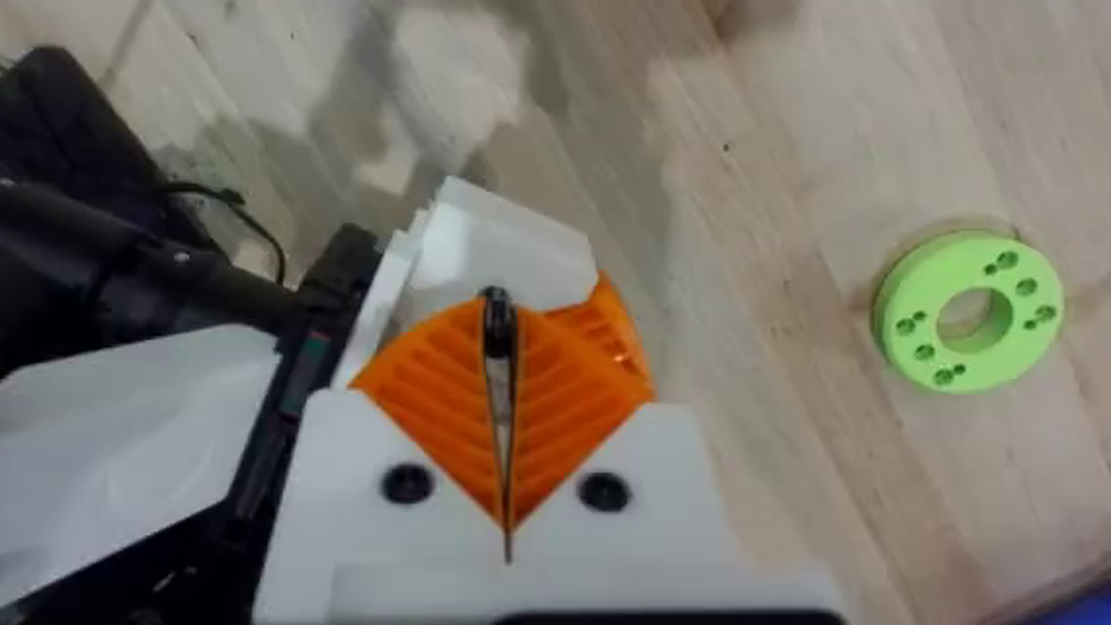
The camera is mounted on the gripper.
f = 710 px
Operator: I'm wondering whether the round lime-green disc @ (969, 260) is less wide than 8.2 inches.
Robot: Yes
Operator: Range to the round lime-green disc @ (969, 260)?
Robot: ~14 inches
